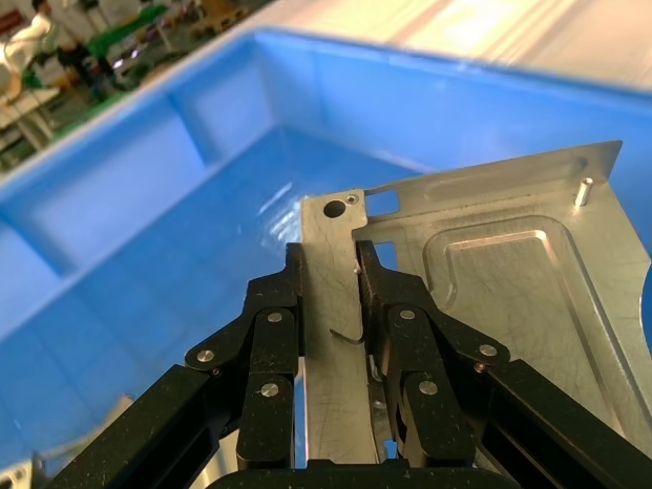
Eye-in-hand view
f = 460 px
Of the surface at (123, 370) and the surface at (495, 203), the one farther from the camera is the surface at (123, 370).
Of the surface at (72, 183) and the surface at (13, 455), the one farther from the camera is the surface at (72, 183).
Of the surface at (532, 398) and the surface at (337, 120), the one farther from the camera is the surface at (337, 120).
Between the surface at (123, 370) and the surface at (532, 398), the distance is 19.5 cm.
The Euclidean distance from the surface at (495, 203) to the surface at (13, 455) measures 23.7 cm.
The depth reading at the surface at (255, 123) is 32.4 cm.
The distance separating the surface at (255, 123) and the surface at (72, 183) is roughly 13.0 cm.
